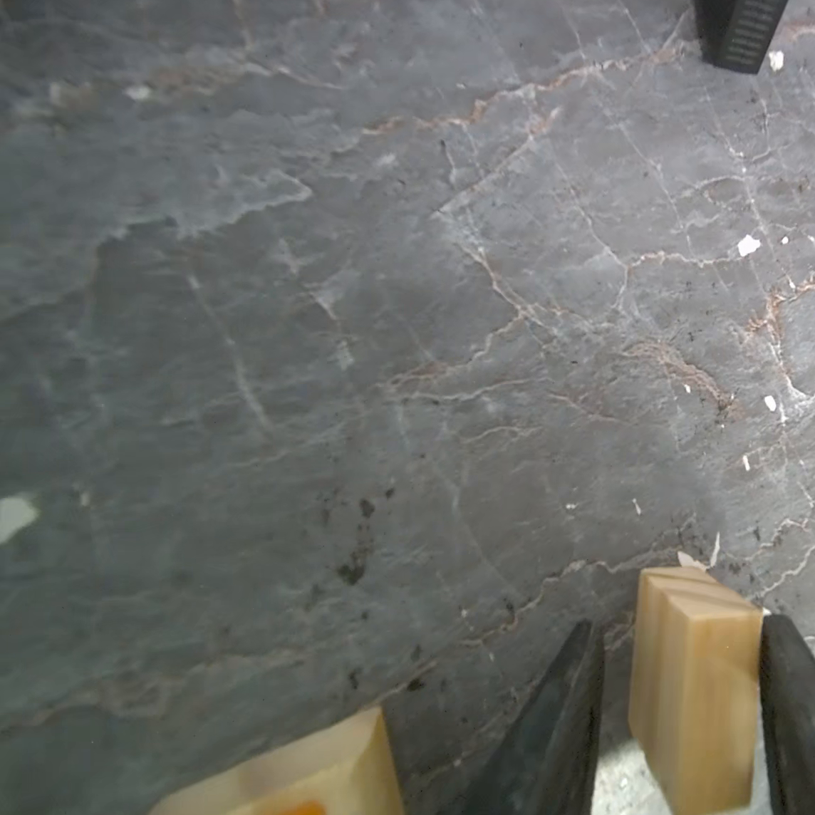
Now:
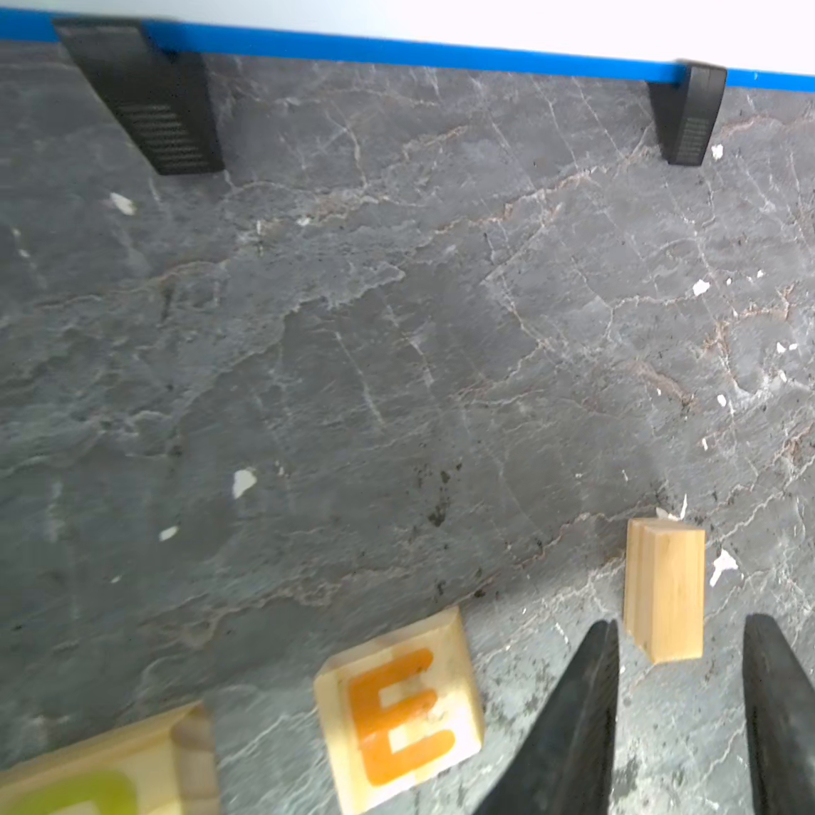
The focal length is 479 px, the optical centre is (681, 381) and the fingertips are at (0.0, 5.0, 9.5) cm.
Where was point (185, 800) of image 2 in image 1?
out of view
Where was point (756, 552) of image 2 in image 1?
[808, 610]
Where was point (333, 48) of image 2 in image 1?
out of view
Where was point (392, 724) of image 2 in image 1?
out of view
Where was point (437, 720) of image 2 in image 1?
out of view
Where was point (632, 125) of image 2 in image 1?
[664, 8]
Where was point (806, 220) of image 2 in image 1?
out of view
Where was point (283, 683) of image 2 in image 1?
out of view
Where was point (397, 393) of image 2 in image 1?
[292, 378]
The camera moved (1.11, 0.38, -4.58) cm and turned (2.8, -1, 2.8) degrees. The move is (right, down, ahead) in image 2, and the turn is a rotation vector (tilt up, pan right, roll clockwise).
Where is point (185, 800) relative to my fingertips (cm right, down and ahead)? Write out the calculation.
In image 1: out of view, so can't triangulate
Estimated depth: about 9.8 cm
Right of the camera: about -10.1 cm
Down from the camera: about 8.0 cm
Offset = (right, down, depth) - fingertips = (-10.1, 8.0, 9.8) - (0.0, 5.0, 9.5) = (-10.1, 3.0, 0.3) cm
Between the fingers? no
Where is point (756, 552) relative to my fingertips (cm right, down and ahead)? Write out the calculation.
In image 1: (808, 610)
Lens distortion: small
With the camera's turn undone = (808, 610) rotated by (-2.8, 1, -2.8) degrees = (832, 634)
Disparity in y = 634 - 552 = 82 px
Pixels from centre = 634 - 381 = 253 px
Depth = (focal length * move down - pixels from centre * move ahead) / disparity = (479 * 0.38 - 253 * (-4.58)) / 82 = (182.02 - (-1158.74)) / 82 = 1340.76 / 82 = 16.4 cm
Right of the camera: about 2.6 cm
Down from the camera: about 5.4 cm
Offset = (right, down, depth) - fingertips = (2.6, 5.4, 16.4) - (0.0, 5.0, 9.5) = (2.6, 0.4, 6.9) cm
Between the fingers? no
